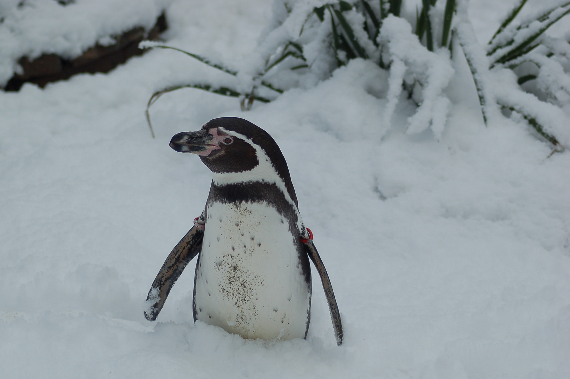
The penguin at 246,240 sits 110.8 cm from the camera.
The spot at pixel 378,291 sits 147.7 cm from the camera.
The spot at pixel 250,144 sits 107.8 cm from the camera.
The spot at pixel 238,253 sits 111.6 cm from the camera.
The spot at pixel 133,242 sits 154.7 cm from the camera.
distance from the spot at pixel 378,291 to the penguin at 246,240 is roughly 50.6 cm
